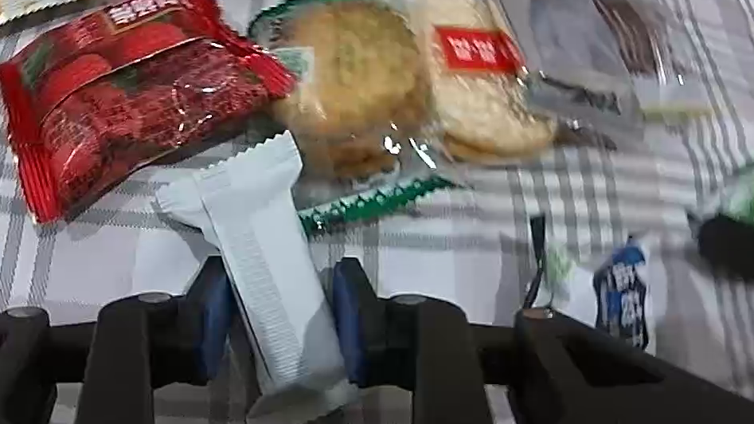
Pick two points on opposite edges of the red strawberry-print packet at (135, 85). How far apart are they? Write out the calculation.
True size: about 7.7 cm
Endpoints: (12, 149), (237, 34)
Apparent size = sqrt((237 - 12)^2 + (149 - 34)^2) = 253 px
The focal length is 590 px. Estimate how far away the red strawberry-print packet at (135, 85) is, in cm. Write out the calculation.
Distance = focal length * true size / apparent size = 590 * 7.7 / 253 = 18.0 cm
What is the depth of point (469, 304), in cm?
17.3
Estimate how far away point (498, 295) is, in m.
0.176
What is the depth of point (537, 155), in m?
0.203
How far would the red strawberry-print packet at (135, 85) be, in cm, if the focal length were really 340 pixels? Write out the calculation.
Distance = focal length * true size / apparent size = 340 * 7.7 / 253 = 10.3 cm
